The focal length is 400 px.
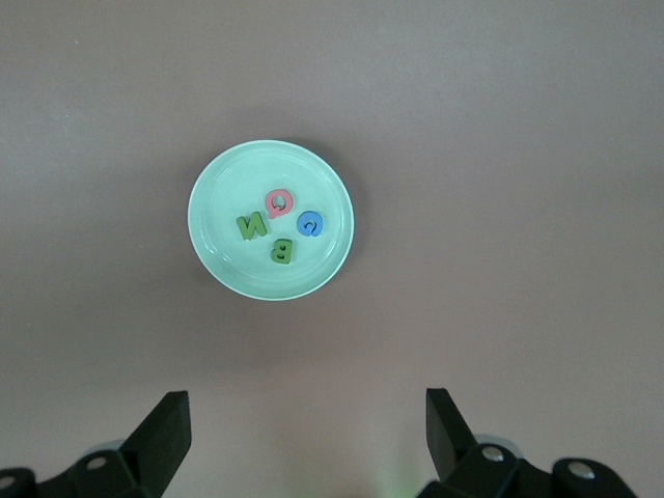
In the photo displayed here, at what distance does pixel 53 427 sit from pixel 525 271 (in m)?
0.730

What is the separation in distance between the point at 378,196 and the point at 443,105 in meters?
0.128

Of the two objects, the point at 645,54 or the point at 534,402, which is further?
the point at 534,402

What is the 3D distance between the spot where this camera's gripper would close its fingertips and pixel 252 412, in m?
0.484

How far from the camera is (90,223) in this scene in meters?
0.509

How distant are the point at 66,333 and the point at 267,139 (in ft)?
1.304

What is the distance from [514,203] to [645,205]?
16.3 cm

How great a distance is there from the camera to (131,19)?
1.425 feet

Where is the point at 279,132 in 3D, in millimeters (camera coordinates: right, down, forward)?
(-64, -139, 470)

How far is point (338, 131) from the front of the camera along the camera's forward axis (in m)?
0.469

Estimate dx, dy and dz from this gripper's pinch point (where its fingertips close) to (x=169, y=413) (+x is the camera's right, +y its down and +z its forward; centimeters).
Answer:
(-4.3, -0.6, -3.3)

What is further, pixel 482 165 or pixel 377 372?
pixel 377 372

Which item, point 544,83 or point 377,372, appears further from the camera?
point 377,372

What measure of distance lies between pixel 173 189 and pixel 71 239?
0.515 ft

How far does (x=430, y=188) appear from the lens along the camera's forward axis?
1.604 ft

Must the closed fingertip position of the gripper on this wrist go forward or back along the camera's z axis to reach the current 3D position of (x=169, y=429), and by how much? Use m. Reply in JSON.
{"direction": "back", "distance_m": 0.033}

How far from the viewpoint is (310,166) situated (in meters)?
0.478

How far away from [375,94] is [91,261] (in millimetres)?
419

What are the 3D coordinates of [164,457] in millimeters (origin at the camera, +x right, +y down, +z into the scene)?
(-54, 65, 126)

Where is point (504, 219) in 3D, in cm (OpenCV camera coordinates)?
(21.2, -3.9, 49.9)

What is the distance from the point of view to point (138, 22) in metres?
0.435

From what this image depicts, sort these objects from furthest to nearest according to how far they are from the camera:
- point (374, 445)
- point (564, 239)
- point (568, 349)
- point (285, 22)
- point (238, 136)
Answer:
1. point (374, 445)
2. point (568, 349)
3. point (564, 239)
4. point (238, 136)
5. point (285, 22)

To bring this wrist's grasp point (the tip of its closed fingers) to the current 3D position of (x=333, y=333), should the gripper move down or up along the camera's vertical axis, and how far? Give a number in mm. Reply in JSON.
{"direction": "down", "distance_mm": 55}

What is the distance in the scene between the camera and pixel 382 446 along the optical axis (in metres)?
0.616

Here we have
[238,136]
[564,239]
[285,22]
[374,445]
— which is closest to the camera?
[285,22]

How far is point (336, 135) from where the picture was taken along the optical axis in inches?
18.53

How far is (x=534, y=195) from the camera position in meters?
0.489
